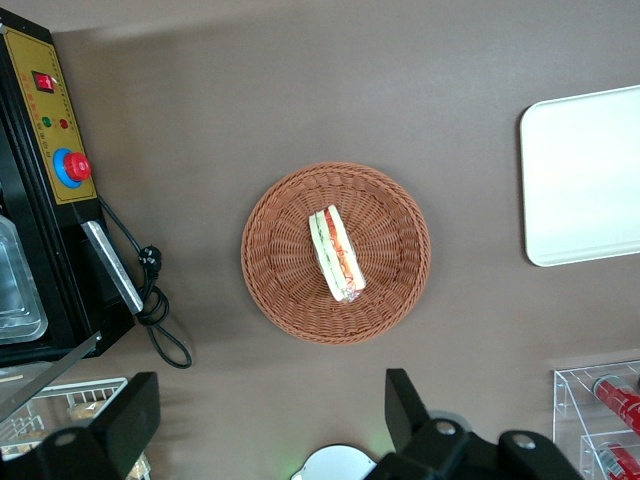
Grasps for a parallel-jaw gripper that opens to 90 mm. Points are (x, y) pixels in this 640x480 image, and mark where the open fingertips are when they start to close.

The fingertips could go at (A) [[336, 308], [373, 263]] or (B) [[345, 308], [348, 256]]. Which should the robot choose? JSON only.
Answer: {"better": "A", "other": "slips"}

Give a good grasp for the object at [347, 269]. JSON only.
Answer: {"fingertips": [[314, 276], [364, 254]]}

